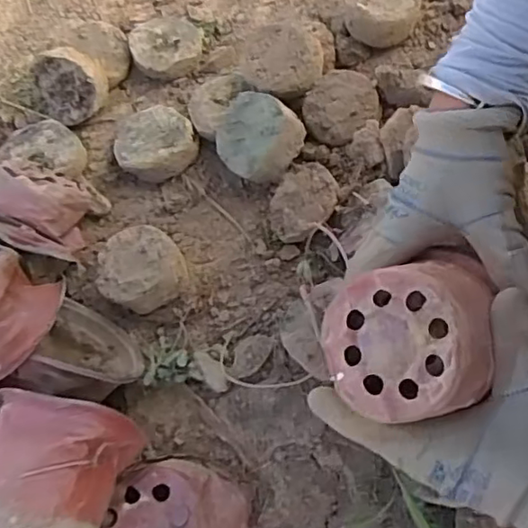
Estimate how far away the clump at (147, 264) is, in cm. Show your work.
Edges: (95, 273), (188, 273)
Physical size ≈ 7.8 cm
Size in pixels = 188 - 95 = 93 px
Focal length ≈ 590 px
Distance from the camera = focal length * physical size / size in pixels = 590 * 7.8 / 93 = 49.5 cm
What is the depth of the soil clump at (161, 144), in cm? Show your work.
Edges: (113, 144), (199, 144)
Physical size ≈ 8.1 cm
Size in pixels = 199 - 113 = 86 px
Distance from the camera = focal length * physical size / size in pixels = 590 * 8.1 / 86 = 55.6 cm
